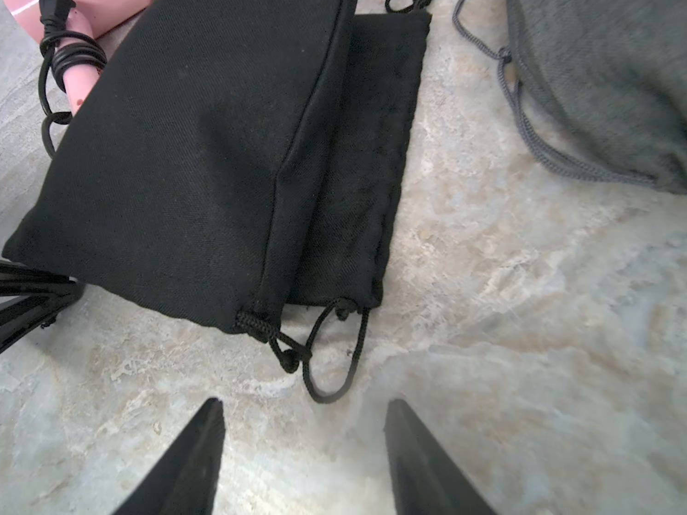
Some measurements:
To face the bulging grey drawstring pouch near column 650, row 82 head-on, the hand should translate 15.6 cm right and 8.5 cm up.
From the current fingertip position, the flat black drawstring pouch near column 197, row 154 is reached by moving 6.3 cm left, 5.0 cm up and 11.1 cm forward.
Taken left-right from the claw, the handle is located 20.1 cm left.
